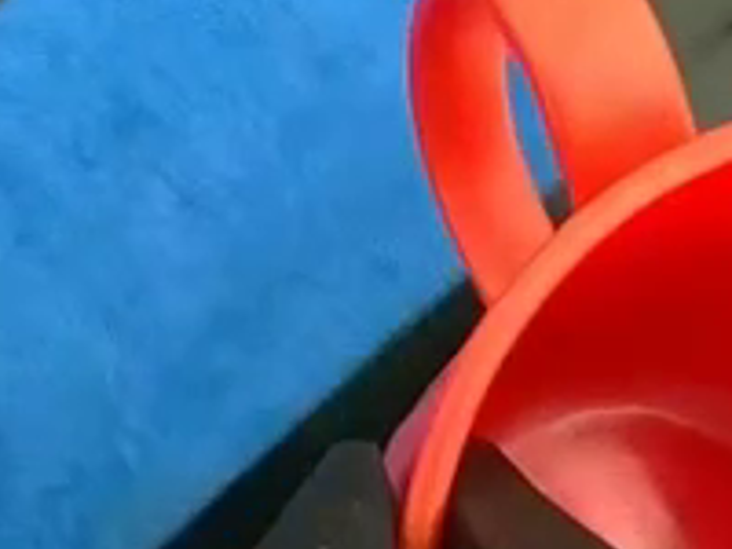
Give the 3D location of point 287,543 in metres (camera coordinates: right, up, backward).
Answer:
(-0.006, -0.018, -0.081)

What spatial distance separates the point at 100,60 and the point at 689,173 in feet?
0.83

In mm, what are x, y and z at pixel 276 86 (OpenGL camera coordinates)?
(-26, 53, -338)

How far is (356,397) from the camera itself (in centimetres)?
33.8

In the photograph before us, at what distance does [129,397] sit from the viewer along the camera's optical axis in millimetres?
315

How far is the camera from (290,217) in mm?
334

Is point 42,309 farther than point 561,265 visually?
Yes

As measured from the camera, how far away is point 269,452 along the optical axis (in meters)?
0.33

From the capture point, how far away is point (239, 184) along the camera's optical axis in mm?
332

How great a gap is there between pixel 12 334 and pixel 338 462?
9.02 inches

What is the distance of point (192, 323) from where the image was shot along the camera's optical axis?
0.32m

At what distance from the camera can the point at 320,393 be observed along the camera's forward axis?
1.071 ft

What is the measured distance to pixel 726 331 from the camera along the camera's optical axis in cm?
13.6

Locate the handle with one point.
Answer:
(521, 31)

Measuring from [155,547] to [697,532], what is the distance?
19.6cm

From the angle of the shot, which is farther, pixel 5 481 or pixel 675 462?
pixel 5 481

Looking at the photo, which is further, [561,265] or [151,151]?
[151,151]

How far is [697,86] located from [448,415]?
0.32m
